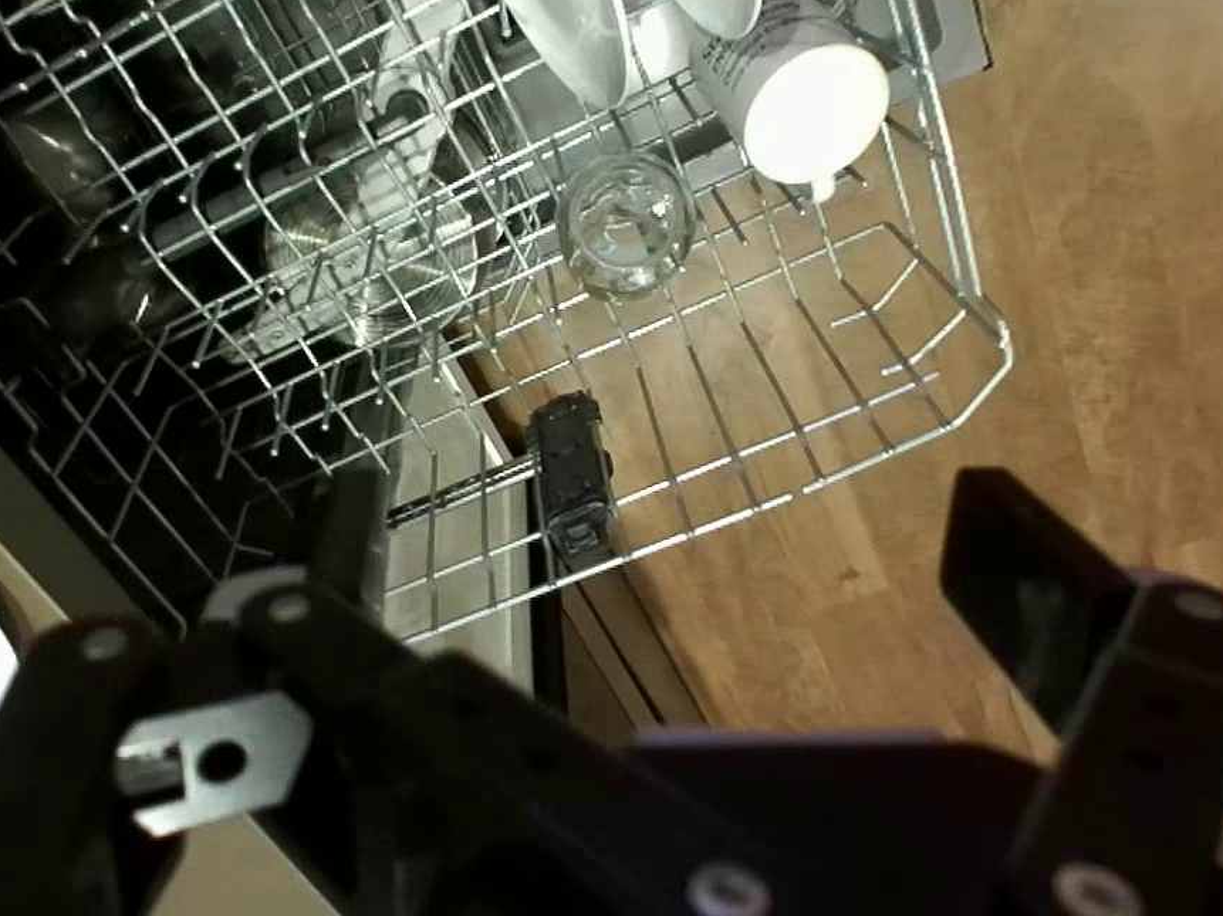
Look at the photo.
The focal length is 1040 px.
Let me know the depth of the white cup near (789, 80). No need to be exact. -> Roughly 545mm
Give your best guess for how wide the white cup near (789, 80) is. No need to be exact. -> Roughly 91mm
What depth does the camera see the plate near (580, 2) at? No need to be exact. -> Roughly 525mm
